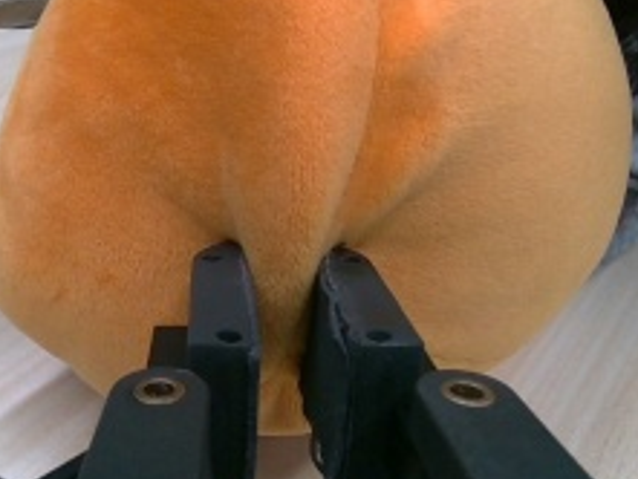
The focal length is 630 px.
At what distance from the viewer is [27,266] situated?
103 millimetres

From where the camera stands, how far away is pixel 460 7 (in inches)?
3.75

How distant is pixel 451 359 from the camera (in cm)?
12.2

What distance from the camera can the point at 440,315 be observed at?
11.3cm

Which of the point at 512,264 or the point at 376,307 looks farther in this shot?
the point at 512,264

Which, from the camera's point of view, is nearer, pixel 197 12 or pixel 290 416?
pixel 197 12

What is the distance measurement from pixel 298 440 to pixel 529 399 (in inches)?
2.45

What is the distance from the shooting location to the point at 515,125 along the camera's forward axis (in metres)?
0.10

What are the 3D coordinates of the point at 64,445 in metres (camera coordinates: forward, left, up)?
(0.143, 0.061, -0.050)

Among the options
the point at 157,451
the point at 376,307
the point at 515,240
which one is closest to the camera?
the point at 157,451

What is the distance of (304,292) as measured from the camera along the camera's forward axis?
97 millimetres

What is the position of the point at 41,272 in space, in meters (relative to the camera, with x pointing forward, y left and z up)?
(0.102, 0.048, -0.006)

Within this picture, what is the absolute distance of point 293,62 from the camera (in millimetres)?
87

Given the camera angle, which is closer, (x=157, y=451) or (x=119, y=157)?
(x=157, y=451)

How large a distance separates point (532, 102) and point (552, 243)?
0.079ft

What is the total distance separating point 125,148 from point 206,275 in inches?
0.92

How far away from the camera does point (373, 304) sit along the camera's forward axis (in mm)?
85

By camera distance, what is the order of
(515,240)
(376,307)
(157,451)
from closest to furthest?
(157,451)
(376,307)
(515,240)

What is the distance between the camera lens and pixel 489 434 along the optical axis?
2.61 inches

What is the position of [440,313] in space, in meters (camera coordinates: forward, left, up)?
(0.113, -0.021, -0.013)

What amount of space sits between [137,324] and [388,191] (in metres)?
0.05

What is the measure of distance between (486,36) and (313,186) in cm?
3.4

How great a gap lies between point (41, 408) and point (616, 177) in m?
0.14
